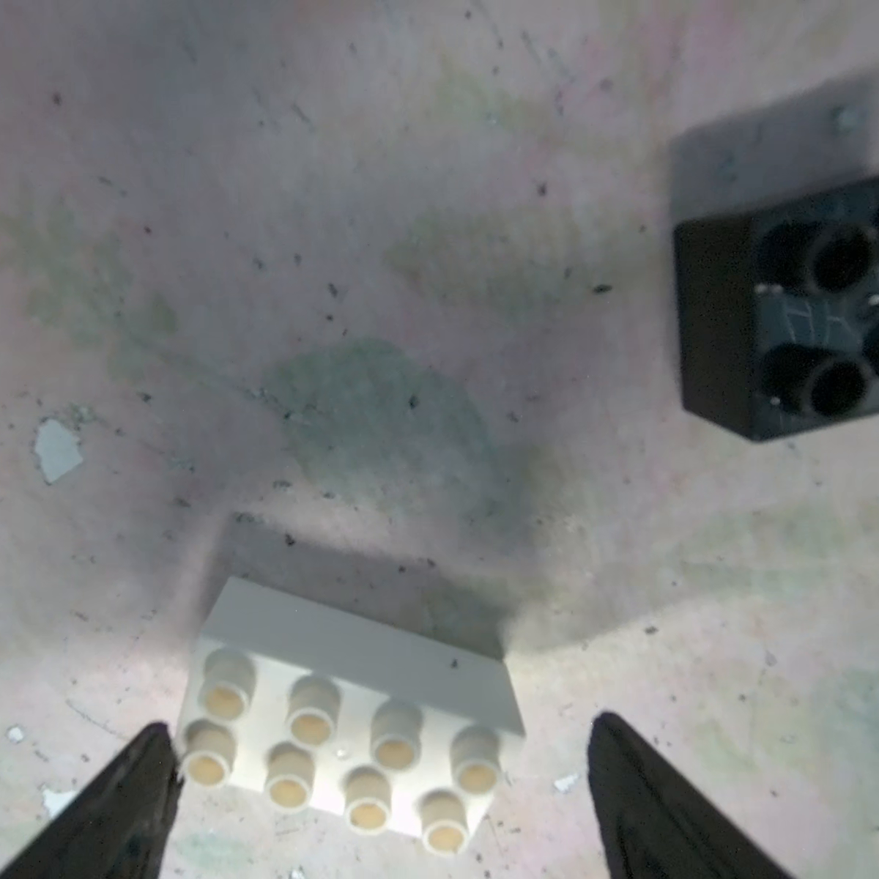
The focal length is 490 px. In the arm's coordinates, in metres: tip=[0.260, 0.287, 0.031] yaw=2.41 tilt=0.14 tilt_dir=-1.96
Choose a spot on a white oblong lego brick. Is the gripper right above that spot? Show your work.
White oblong lego brick: at (349, 724)
Spot straight below the gripper: (374, 735)
Gap right in the image ≈ -0.005 m
Gap up in the image ≈ 0.005 m
Image right, in the arm's axes = (cos(yaw), sin(yaw)) = (cos(2.41), sin(2.41)) = (-0.744, 0.668)
Image up, in the arm's axes = (-sin(yaw), cos(yaw)) = (-0.668, -0.744)
Move = gap right × image right + gap up × image up = -0.005 × (-0.744, 0.668) + 0.005 × (-0.668, -0.744) = (0.000, -0.007) m
Goal = tip + move = (0.260, 0.287) + (0.000, -0.007) = (0.260, 0.280) m
Distance to move = √(0.000² + (-0.007)²) = 0.007 m
Lined up (within 0.02 m)? 0.007 < 0.02, so yes
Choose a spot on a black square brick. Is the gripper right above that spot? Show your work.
Black square brick: at (834, 298)
Spot straight below the gripper: (374, 735)
Gap right in the image ≈ 0.063 m
Gap up in the image ≈ 0.077 m
Image right, in the arm's axes = (cos(yaw), sin(yaw)) = (cos(2.41), sin(2.41)) = (-0.744, 0.668)
Image up, in the arm's axes = (-sin(yaw), cos(yaw)) = (-0.668, -0.744)
Move = gap right × image right + gap up × image up = 0.063 × (-0.744, 0.668) + 0.077 × (-0.668, -0.744) = (-0.098, -0.015) m
Goal = tip + move = (0.260, 0.287) + (-0.098, -0.015) = (0.162, 0.272) m
Distance to move = √((-0.098)² + (-0.015)²) = 0.099 m
Lined up (within 0.02 m)? 0.099 ≥ 0.02, so no
